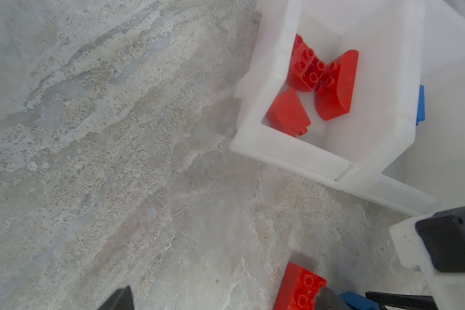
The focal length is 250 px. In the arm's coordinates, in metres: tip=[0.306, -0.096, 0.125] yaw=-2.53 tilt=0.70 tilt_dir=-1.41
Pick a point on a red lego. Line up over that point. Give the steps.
Red lego: at (302, 285)
Going straight down, the gripper lands at: (172, 248)
Error right in the picture ≈ 0.111 m
Error up in the picture ≈ -0.034 m
Picture right, in the arm's axes = (cos(yaw), sin(yaw)) = (cos(-2.53), sin(-2.53)) = (-0.819, -0.574)
Picture up, in the arm's axes = (-sin(yaw), cos(yaw)) = (0.574, -0.819)
Move = error right × picture right + error up × picture up = 0.111 × (-0.819, -0.574) + (-0.034) × (0.574, -0.819) = (-0.110, -0.036) m
Target = tip + move = (0.306, -0.096) + (-0.110, -0.036) = (0.196, -0.132) m
Length of the move = √((-0.110)² + (-0.036)²) = 0.116 m
Lined up to begin with (within 0.02 m)? 0.116 ≥ 0.02, so no
